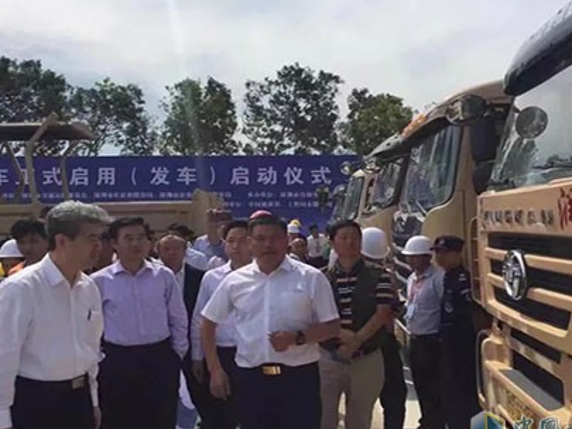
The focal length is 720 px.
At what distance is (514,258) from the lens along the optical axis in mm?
3368

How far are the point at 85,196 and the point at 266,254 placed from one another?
16348mm

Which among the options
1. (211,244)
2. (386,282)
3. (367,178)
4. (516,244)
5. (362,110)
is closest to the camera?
(516,244)

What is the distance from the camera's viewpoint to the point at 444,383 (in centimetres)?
475

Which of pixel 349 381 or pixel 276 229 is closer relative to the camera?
pixel 276 229

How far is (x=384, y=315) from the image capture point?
4.20 m

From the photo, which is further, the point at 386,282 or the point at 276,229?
the point at 386,282

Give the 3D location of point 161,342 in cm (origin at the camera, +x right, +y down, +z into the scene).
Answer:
(-68, 70, 390)

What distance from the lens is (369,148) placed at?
29.4 metres

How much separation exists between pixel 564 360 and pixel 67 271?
6.72 ft

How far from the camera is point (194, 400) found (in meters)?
4.63

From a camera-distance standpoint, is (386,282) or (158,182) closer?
(386,282)

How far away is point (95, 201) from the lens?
737 inches

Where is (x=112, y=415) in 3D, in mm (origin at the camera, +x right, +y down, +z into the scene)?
(-940, 1089, 3858)

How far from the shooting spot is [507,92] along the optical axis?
4485 mm

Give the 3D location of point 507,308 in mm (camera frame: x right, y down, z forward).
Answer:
(1103, 468, 3611)

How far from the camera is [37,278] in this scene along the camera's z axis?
2.77m

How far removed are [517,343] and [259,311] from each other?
1.32 meters

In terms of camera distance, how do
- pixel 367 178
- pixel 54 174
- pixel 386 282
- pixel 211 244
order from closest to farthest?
pixel 386 282
pixel 211 244
pixel 367 178
pixel 54 174

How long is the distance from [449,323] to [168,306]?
1872 millimetres

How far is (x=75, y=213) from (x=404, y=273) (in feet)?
16.2

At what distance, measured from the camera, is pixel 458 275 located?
188 inches

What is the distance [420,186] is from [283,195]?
12220 mm
